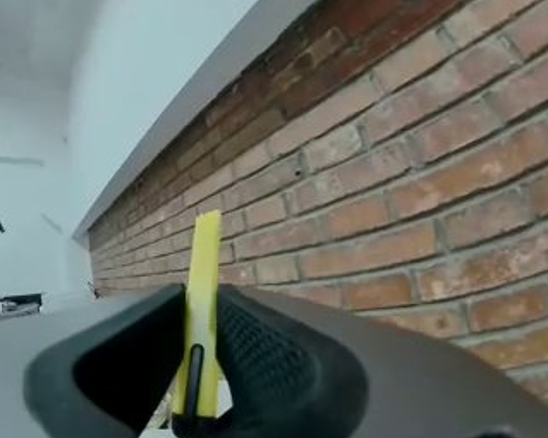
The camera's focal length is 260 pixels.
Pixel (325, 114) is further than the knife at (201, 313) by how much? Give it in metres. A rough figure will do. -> 0.32 meters.
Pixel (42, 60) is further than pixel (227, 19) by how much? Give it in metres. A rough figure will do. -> 1.13 meters.
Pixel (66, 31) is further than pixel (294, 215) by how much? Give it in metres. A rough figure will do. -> 0.84 meters.
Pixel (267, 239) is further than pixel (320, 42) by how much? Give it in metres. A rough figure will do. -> 0.14 meters.
